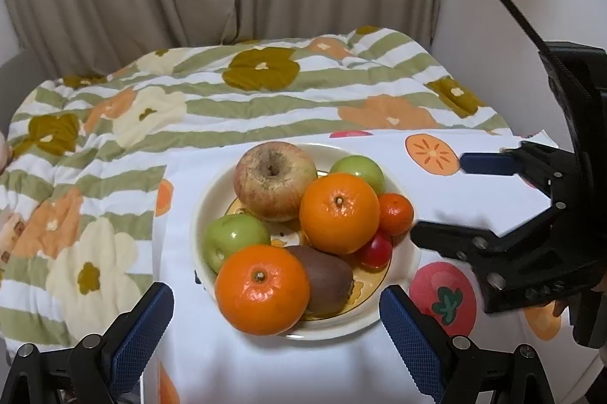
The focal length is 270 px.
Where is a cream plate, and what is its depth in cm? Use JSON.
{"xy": [382, 302], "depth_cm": 10.8}
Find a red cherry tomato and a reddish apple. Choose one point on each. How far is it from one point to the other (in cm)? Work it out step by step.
Red cherry tomato: at (376, 250), depth ≈ 20.1 cm
Reddish apple: at (275, 180), depth ≈ 20.7 cm
Offset in the image plane ≈ 9.7 cm
Depth offset = 20.7 - 20.1 = 0.6 cm
Distance = √(offset in the image plane² + depth offset²) = √(9.7² + 0.6²) = 9.7 cm
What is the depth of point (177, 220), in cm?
26.3
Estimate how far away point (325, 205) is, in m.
0.177
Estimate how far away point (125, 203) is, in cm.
53.6
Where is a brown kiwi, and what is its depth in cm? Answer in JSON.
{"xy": [329, 279], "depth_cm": 17.8}
